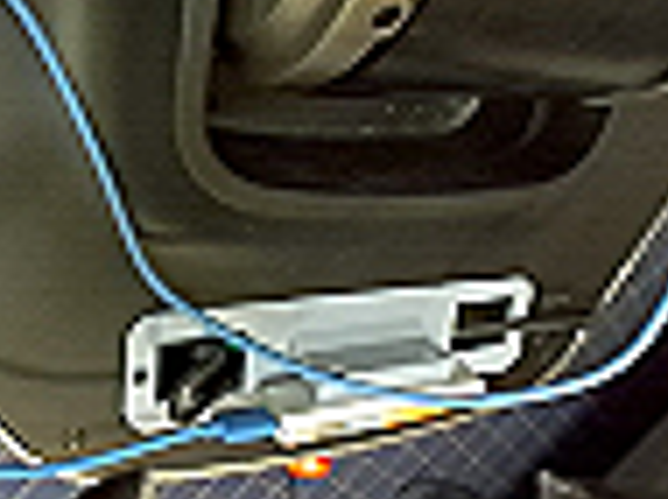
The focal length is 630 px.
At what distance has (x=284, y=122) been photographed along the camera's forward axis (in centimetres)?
28.3

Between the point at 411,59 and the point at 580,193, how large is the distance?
0.623ft

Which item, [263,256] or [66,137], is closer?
[66,137]

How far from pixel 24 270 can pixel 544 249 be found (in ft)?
0.832

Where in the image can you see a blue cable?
[101,172]

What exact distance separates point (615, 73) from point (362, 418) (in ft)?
0.513

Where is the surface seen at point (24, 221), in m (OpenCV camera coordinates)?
(-0.102, -0.009, 0.196)

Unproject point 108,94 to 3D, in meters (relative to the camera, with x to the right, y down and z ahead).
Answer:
(-0.072, -0.050, 0.194)

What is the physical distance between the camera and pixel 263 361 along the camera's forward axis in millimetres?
265

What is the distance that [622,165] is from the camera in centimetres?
35.1

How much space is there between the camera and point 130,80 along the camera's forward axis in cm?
19.4

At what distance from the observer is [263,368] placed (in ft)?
0.874

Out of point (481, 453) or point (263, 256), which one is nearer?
point (263, 256)

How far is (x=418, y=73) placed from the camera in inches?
7.59

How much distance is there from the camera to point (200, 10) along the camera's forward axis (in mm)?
179

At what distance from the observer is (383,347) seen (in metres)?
0.289

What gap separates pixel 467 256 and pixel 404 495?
0.756 metres

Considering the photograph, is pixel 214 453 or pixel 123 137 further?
pixel 214 453
